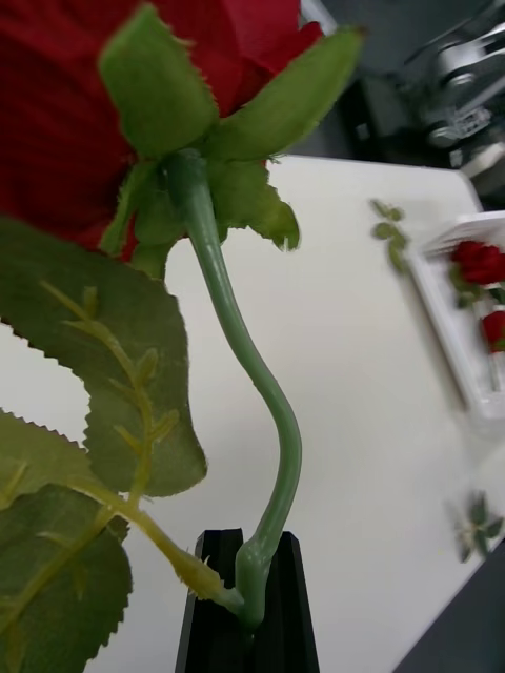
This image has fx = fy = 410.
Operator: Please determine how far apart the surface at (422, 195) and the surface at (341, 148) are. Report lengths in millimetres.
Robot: 1426 millimetres
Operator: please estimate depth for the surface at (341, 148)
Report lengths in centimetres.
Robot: 213.9 centimetres from the camera.
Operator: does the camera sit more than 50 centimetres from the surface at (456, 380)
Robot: Yes
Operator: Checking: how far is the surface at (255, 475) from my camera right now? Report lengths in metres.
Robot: Maybe 0.475 metres.
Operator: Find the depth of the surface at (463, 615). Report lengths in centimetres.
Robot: 169.2 centimetres or so.
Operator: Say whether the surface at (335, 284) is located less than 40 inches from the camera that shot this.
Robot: Yes
